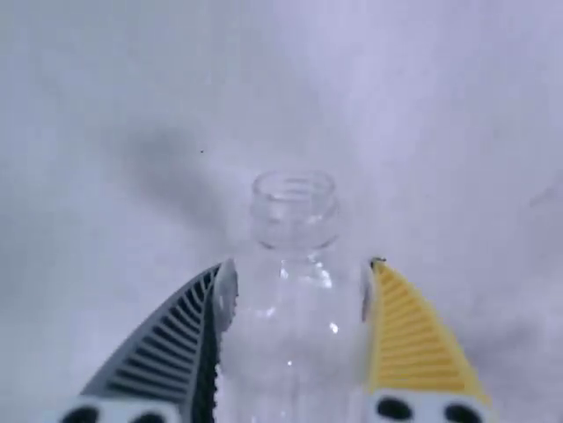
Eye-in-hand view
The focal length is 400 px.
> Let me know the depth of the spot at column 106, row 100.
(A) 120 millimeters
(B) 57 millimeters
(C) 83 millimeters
A
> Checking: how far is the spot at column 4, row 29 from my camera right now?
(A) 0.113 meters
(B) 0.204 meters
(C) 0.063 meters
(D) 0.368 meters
A
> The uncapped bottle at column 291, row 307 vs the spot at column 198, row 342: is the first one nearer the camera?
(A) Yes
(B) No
B
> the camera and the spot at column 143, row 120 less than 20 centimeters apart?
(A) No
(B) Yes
B
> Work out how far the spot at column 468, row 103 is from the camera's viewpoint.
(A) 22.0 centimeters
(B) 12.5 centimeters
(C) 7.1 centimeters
B
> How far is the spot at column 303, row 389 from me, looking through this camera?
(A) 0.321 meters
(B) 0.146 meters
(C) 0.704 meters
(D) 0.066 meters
B
